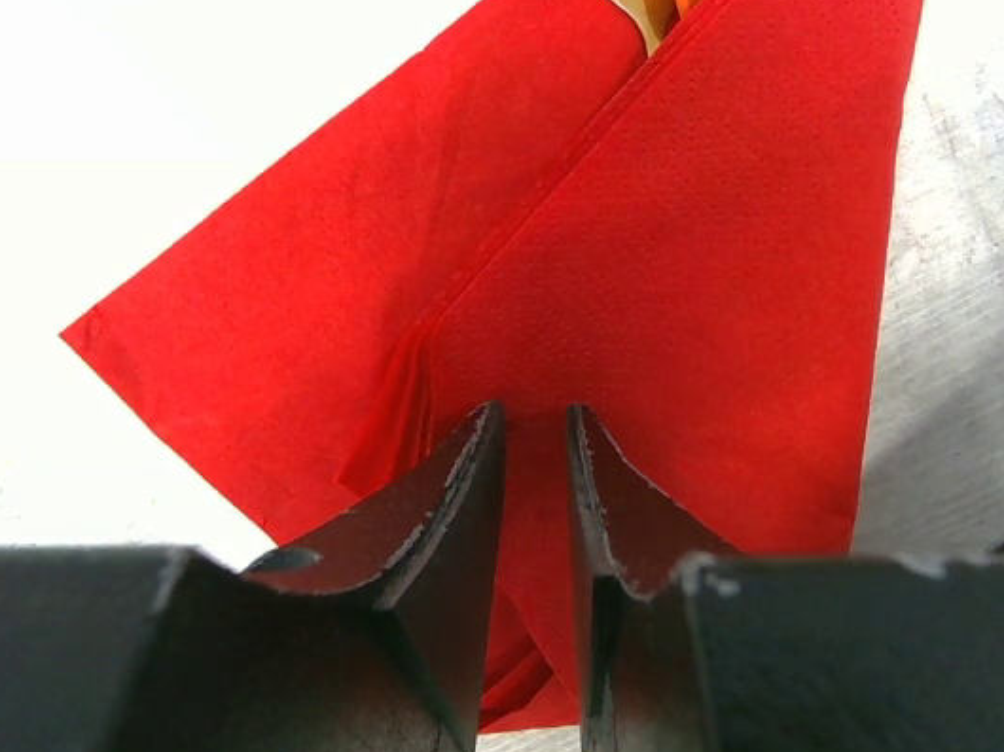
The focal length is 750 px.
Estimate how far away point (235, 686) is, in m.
0.038
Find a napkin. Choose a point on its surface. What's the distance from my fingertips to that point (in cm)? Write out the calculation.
Where the fingertips would meet: pixel (537, 418), depth ≈ 14.9 cm
Napkin: pixel (548, 220), depth ≈ 13.9 cm
Forward = object depth - fingertip depth = 13.9 - 14.9 = -1.0 cm
Right of the fingertips ≈ 0.2 cm
Down from the fingertips ≈ -3.8 cm
Straight-line distance = √(forward² + right² + down²) = √((-1.0)² + 0.2² + (-3.8)²) = 3.9 cm
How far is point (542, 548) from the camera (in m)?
0.153
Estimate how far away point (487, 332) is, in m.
0.142
